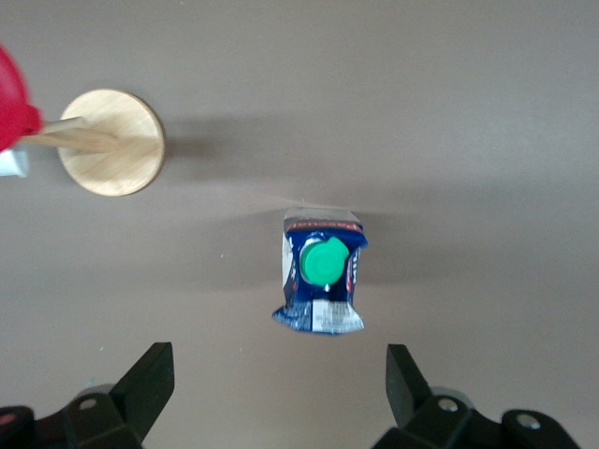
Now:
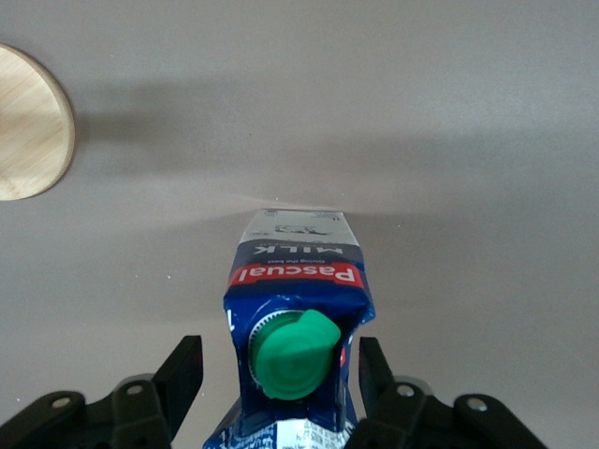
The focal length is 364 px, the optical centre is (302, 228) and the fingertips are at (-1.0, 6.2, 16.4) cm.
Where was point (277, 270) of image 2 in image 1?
[313, 223]
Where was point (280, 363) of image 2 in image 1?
[317, 265]
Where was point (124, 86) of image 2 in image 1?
[202, 120]
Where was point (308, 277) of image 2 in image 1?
[331, 226]
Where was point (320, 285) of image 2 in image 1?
[338, 229]
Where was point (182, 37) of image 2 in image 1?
[243, 88]
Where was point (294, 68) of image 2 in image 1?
[319, 110]
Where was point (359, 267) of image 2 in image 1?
[360, 226]
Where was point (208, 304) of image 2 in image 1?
[248, 278]
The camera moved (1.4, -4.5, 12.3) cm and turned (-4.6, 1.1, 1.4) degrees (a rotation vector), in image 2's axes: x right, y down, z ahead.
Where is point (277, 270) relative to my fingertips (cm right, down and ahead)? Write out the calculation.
Match in image 1: (313, 223)
Lens distortion: small
Without the rotation = (313, 223) rotated by (4.6, -1.1, -1.4) degrees = (306, 194)
Disparity in y = 194 - 270 = -76 px
Pixels from centre = 194 - 228 = -34 px
Depth = (focal length * move down - pixels from centre * move ahead) / disparity = (364 * (-4.5) - (-34) * 12.3) / (-76) = (-1638 - (-418.2)) / (-76) = -1219.8 / (-76) = 16.1 cm
Right of the camera = (x - centre x) * depth / focal length = (277 - 302) * 16.1 / 364 = -1.1 cm
Down from the camera = (y - centre y) * depth / focal length = (270 - 228) * 16.1 / 364 = 1.9 cm
Offset = (right, down, depth) - fingertips = (-1.1, 1.9, 16.1) - (-1.0, 6.2, 16.4) = (-0.1, -4.3, -0.3) cm
Would closing now pinch that exact spot? no
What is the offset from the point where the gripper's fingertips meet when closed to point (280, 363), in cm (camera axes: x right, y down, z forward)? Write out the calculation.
Match in image 1: (317, 265)
Lens distortion: small
Without the rotation = (317, 265) rotated by (4.6, -1.1, -1.4) degrees = (310, 235)
Disparity in y = 235 - 363 = -128 px
Pixels from centre = 235 - 228 = 7 px
Depth = (focal length * move down - pixels from centre * move ahead) / disparity = (364 * (-4.5) - 7 * 12.3) / (-128) = (-1638 - 86.1) / (-128) = -1724.1 / (-128) = 13.5 cm
Right of the camera = (x - centre x) * depth / focal length = (280 - 302) * 13.5 / 364 = -0.8 cm
Down from the camera = (y - centre y) * depth / focal length = (363 - 228) * 13.5 / 364 = 5.0 cm
Offset = (right, down, depth) - fingertips = (-0.8, 5.0, 13.5) - (-1.0, 6.2, 16.4) = (0.2, -1.2, -2.9) cm
Would closing now pinch that exact spot? maybe
